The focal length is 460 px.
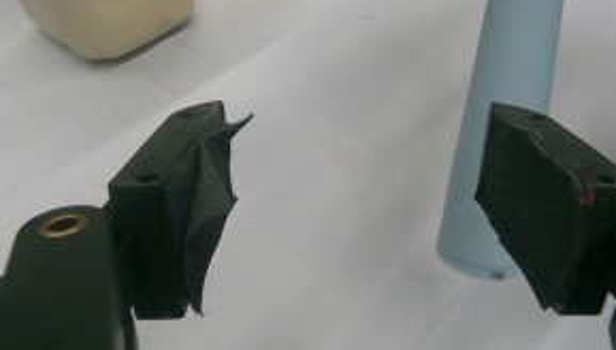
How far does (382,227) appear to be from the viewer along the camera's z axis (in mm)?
206

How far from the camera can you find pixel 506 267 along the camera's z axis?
0.14m

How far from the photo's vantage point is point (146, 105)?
0.25 meters

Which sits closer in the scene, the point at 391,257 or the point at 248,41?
the point at 391,257

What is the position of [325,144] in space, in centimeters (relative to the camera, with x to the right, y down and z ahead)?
(0.9, -1.6, 23.7)

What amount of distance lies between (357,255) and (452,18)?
7.62 inches

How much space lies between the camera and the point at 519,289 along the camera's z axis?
0.616 ft

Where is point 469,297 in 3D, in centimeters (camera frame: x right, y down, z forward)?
(6.6, 5.0, 18.6)

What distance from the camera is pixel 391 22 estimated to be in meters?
0.30

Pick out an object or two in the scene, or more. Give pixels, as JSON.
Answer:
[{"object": "handle", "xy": [508, 92]}]

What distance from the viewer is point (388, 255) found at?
19.8 centimetres

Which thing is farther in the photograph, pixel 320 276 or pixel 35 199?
pixel 35 199

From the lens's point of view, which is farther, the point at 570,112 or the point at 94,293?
the point at 570,112

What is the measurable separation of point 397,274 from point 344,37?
163 millimetres

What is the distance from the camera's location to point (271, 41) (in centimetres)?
28.9

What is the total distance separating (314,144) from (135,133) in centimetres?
9.1

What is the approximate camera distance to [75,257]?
6.7 cm

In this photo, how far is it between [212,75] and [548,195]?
0.22m
